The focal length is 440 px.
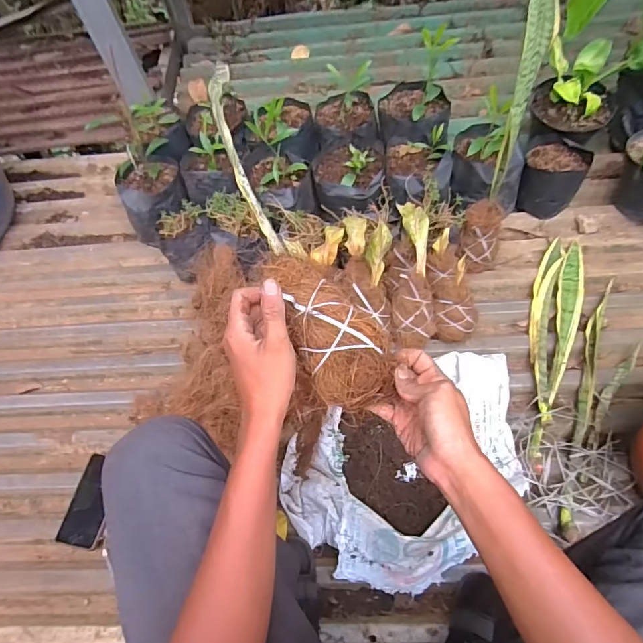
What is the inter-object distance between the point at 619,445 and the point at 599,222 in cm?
52.8

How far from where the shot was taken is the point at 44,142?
54.82 inches

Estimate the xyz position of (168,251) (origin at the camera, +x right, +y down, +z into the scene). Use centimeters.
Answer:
(-32.3, -14.3, 97.2)

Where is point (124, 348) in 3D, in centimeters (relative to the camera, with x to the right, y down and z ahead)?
(-42.3, 6.3, 96.4)

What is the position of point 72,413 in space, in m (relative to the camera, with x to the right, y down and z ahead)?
(-0.502, 0.192, 0.893)

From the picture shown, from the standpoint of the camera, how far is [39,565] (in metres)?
0.741

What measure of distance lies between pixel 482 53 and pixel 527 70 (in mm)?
777

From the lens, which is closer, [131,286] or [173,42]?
[131,286]

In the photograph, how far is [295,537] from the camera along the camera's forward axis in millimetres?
705

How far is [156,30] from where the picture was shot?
1.561 meters

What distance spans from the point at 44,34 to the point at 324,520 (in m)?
1.812

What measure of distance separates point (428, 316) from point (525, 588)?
1.831 ft

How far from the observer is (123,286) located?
41.87 inches

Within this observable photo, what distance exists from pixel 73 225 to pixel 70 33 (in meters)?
0.807

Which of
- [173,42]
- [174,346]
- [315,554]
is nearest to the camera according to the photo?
[315,554]

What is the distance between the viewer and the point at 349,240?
863 mm

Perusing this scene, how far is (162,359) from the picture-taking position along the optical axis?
93.8 centimetres

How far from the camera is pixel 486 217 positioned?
849mm

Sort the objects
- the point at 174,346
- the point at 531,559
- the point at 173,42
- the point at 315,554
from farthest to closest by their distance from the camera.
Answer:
the point at 173,42
the point at 174,346
the point at 315,554
the point at 531,559

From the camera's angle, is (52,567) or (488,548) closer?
(488,548)

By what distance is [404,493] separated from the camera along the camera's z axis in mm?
694

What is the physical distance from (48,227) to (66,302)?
0.278 metres
